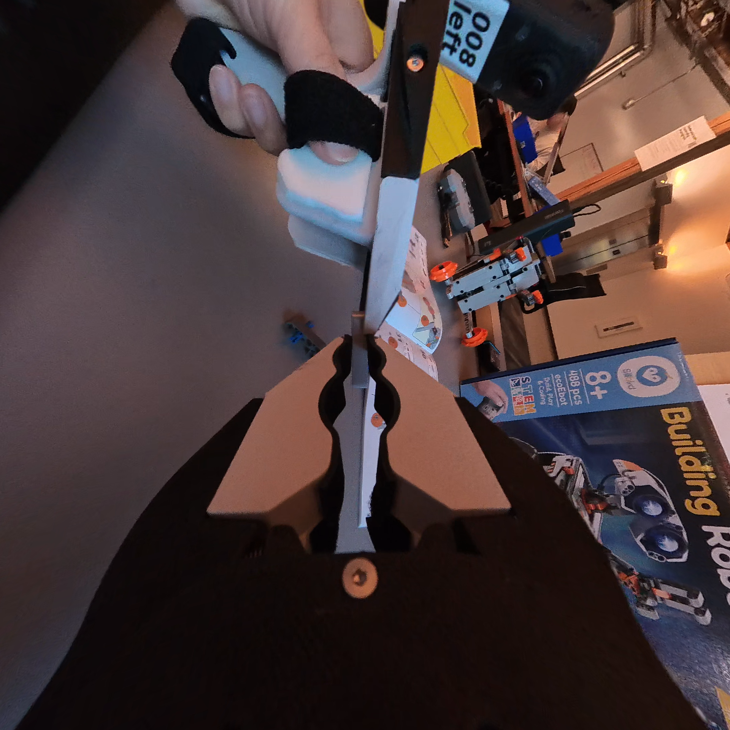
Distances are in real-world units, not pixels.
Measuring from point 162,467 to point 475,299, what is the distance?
439 mm

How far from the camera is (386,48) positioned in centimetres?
12.7

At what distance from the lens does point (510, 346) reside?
12.500ft

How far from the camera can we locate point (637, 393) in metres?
0.301

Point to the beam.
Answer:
[358,367]

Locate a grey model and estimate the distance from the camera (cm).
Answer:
(489,280), 44.3 cm

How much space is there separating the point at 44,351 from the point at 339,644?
0.148 m

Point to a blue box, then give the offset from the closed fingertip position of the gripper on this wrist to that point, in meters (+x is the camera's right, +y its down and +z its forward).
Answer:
(592, 434), offset (0.233, 0.084, 0.158)

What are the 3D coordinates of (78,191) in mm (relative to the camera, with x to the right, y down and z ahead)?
(-128, -78, 137)

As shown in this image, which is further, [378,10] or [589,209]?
[589,209]

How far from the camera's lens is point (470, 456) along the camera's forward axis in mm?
76

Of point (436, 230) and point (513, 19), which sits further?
point (436, 230)

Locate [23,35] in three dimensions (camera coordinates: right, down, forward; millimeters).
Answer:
(-131, -126, 118)

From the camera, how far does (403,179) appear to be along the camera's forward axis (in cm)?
12.0

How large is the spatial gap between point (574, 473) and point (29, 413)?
39.8 cm

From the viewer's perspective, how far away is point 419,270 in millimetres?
405

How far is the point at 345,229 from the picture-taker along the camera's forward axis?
5.27 inches

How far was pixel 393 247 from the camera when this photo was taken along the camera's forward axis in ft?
0.423

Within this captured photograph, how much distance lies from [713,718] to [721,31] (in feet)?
22.794

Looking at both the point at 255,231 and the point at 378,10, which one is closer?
the point at 378,10
